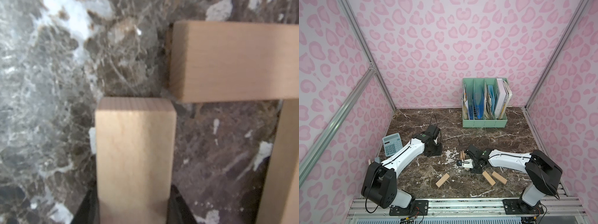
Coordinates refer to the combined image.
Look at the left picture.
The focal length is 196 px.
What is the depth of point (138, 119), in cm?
7.3
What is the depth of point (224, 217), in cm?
11.7
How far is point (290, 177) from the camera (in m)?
0.10
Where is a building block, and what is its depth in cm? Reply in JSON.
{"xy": [134, 146], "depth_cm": 7.6}
